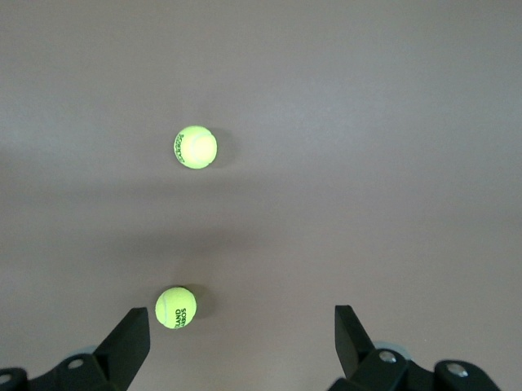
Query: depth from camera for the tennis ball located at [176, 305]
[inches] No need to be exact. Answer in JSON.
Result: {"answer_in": 20}
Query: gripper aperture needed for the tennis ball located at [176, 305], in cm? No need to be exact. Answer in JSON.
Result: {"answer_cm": 7}
